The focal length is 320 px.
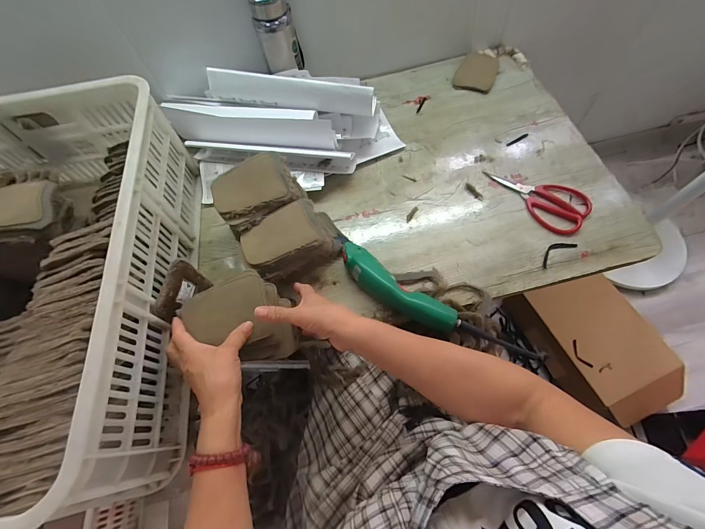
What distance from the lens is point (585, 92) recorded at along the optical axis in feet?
3.92

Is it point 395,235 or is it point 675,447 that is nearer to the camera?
point 395,235

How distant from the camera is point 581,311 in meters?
0.96

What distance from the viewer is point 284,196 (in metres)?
0.53

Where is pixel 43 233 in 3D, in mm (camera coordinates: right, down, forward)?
(-456, -46, 475)

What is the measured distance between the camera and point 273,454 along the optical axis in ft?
2.51

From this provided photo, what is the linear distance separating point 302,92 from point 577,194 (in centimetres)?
56.1

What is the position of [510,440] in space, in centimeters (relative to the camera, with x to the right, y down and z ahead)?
(13.6, 15.2, 27.8)

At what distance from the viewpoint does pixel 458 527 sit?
0.22 metres

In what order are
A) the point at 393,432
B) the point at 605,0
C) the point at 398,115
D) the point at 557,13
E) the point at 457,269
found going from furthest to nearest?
the point at 557,13
the point at 605,0
the point at 398,115
the point at 457,269
the point at 393,432

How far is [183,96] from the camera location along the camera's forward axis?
76.5 cm

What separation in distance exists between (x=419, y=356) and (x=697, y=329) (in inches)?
43.57

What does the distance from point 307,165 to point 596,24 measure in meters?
1.25

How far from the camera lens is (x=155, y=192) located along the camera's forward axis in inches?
19.78

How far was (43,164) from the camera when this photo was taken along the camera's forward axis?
0.66 m

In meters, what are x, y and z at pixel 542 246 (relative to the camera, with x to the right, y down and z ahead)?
(0.329, -0.030, 0.558)

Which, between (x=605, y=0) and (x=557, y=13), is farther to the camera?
(x=557, y=13)

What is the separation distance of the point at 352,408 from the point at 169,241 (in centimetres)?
39.4

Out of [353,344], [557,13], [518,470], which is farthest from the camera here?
[557,13]

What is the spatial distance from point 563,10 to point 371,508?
1.72 meters

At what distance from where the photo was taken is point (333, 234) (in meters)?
0.59

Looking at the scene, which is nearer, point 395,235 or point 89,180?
point 395,235

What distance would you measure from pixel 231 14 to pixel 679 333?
1491 millimetres
